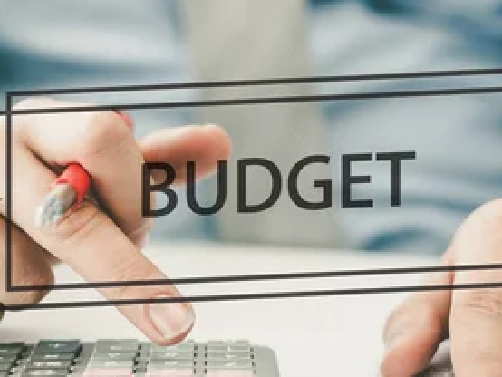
Verify: width of the red pen > 3 cm?
a) No
b) Yes
Answer: a
How far off is the red pen from whoever took this picture?
a) 102.6 cm
b) 24.4 cm
c) 210.3 cm
d) 50.0 cm
Answer: d
